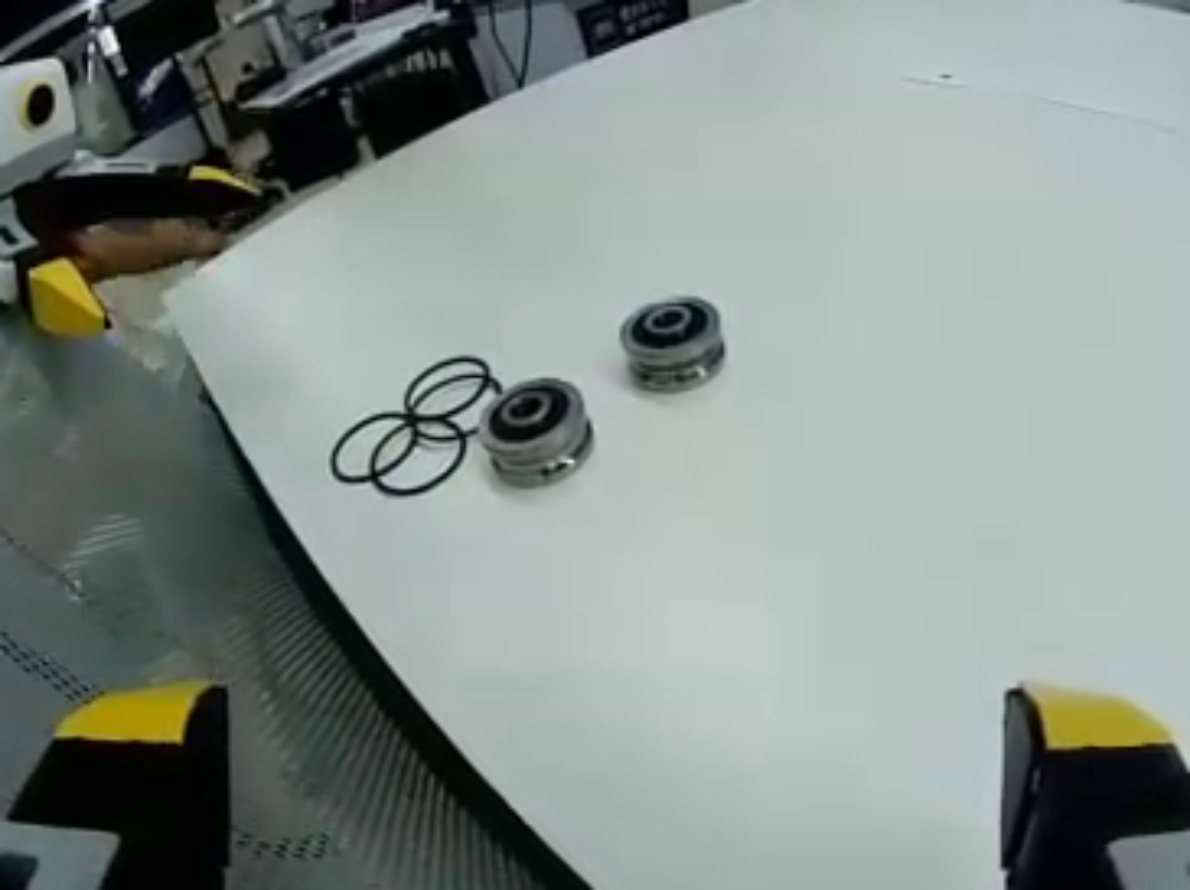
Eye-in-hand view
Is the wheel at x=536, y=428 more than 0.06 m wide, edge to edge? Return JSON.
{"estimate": false}
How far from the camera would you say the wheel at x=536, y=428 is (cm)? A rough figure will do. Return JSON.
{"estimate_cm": 25}
